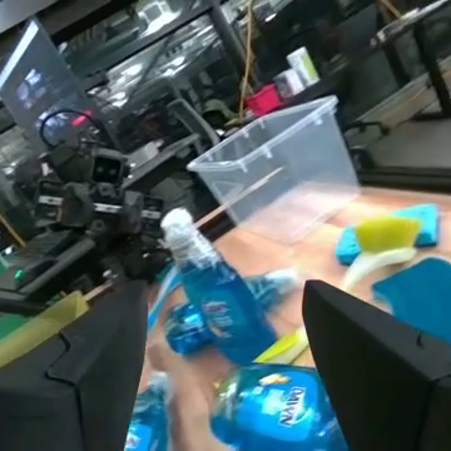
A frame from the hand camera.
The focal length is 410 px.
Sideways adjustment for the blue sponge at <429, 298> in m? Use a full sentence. The left/right displacement of the blue sponge at <429, 298> relative to the tool tip is 0.183m to the right.
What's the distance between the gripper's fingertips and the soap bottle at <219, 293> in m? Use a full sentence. The soap bottle at <219, 293> is located 0.272m from the end effector's fingertips.
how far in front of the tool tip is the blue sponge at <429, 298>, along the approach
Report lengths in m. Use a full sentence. The approach depth from the fingertips to the blue sponge at <429, 298> is about 0.196m.
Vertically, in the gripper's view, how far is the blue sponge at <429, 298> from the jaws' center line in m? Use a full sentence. In the wrist view, the vertical jog that puts the tool tip in line with the blue sponge at <429, 298> is 0.117m down.
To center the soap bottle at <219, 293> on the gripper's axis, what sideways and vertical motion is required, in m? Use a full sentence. In the gripper's own frame, pointing the fingers straight at the soap bottle at <219, 293> calls for a shift of 0.013m to the right and 0.135m down.
